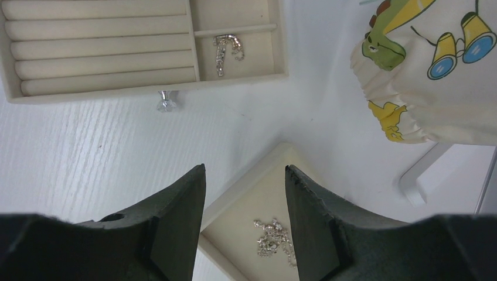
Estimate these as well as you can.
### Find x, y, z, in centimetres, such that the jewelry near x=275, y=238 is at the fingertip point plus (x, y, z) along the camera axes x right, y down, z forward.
(3.2, 9.0, 12.8)

